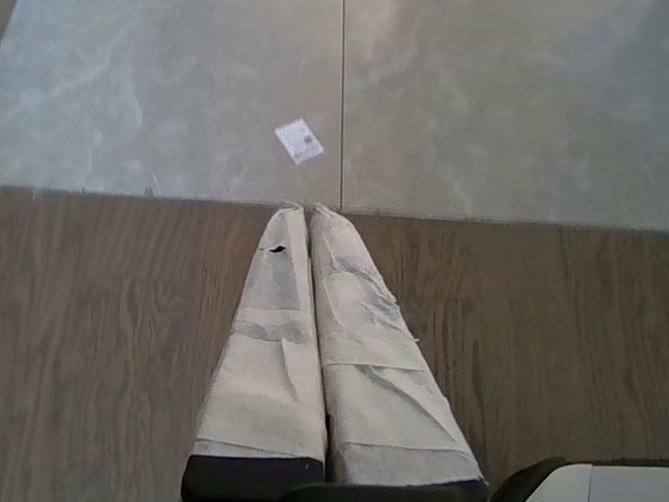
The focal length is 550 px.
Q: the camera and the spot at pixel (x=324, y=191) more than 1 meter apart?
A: No
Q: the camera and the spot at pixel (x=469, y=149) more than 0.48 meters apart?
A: Yes
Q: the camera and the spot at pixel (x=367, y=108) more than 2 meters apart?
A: No
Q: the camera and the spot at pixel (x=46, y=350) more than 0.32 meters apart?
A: Yes
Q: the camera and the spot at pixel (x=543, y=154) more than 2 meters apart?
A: No
